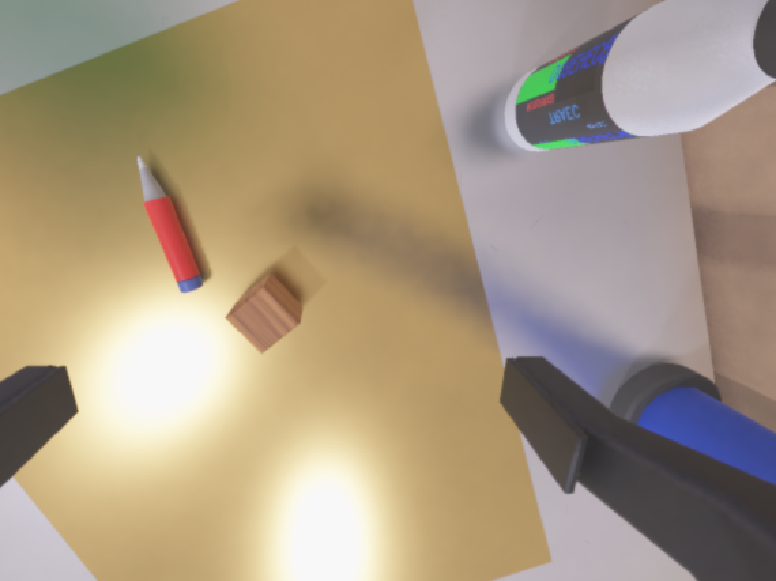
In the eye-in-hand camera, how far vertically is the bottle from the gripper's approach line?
up 9 cm
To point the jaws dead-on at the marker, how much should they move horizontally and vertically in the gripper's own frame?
left 10 cm / up 1 cm
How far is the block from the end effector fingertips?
17 cm
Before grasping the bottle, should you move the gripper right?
yes
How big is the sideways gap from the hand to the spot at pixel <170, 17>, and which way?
left 9 cm
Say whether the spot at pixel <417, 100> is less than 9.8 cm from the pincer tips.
no
